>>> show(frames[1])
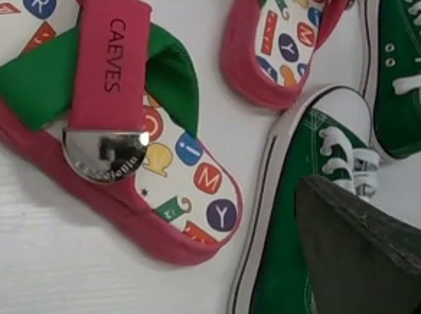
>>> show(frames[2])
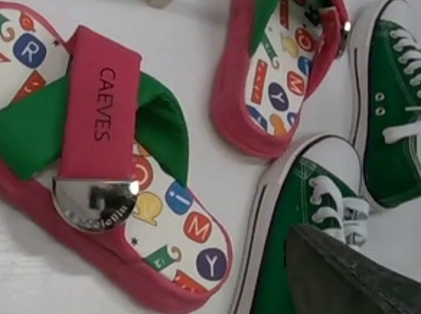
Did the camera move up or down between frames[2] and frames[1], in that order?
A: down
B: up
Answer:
A
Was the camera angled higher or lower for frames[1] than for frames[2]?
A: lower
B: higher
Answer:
A
